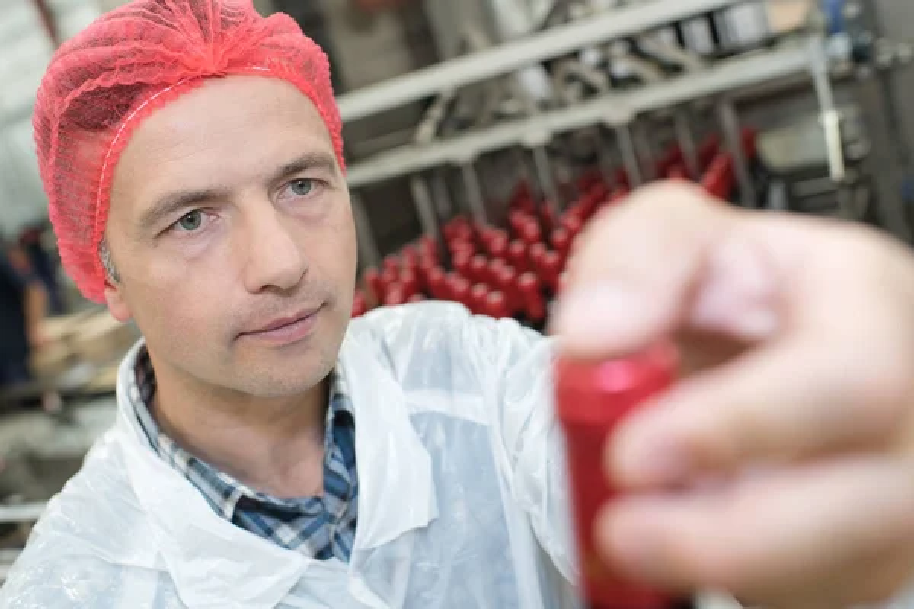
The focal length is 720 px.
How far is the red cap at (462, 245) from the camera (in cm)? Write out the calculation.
Edges: (449, 248), (476, 248)
Real size ~ 9.2 cm
Size in pixels = 476 - 449 = 27 px
Depth = focal length * real size / size in pixels = 720 * 9.2 / 27 = 245.3 cm
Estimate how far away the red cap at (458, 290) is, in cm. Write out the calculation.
Edges: (450, 272), (471, 308)
Real size ~ 12.5 cm
Size in pixels = sqrt((471 - 450)**2 + (308 - 272)**2) = 42 px
Depth = focal length * real size / size in pixels = 720 * 12.5 / 42 = 214.3 cm
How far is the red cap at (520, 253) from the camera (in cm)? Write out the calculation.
Edges: (515, 238), (521, 271)
Real size ~ 10.3 cm
Size in pixels = sqrt((521 - 515)**2 + (271 - 238)**2) = 34 px
Depth = focal length * real size / size in pixels = 720 * 10.3 / 34 = 218.1 cm
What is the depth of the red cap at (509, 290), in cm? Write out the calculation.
Edges: (508, 264), (513, 311)
Real size ~ 13.6 cm
Size in pixels = sqrt((513 - 508)**2 + (311 - 264)**2) = 47 px
Depth = focal length * real size / size in pixels = 720 * 13.6 / 47 = 208.3 cm
